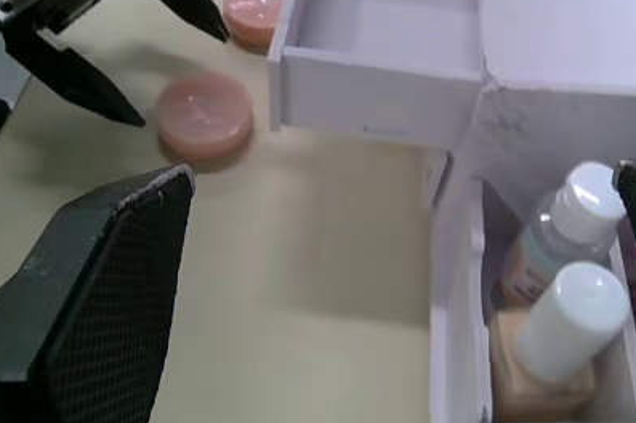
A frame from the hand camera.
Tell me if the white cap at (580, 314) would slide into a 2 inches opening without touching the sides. yes
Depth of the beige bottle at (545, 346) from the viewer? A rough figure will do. 8 inches
